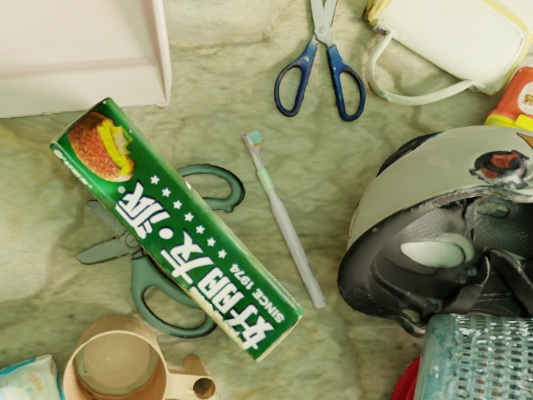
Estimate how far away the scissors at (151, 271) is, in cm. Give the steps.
Edges: (187, 165), (186, 338)
True span across the line of sight ≈ 16.5 cm
Apparent span = √((187 − 186)² + (338 − 165)²) = 173 px
Focal length ≈ 710 px
Depth = focal length × true span / apparent span = 710 × 16.5 / 173 = 67.7 cm
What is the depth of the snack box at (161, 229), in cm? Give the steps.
Edges: (76, 119), (279, 342)
True span across the line of sight ≈ 25.9 cm
Apparent span = √((279 − 76)² + (342 − 119)²) = 302 px
Depth = focal length × true span / apparent span = 710 × 25.9 / 302 = 60.9 cm
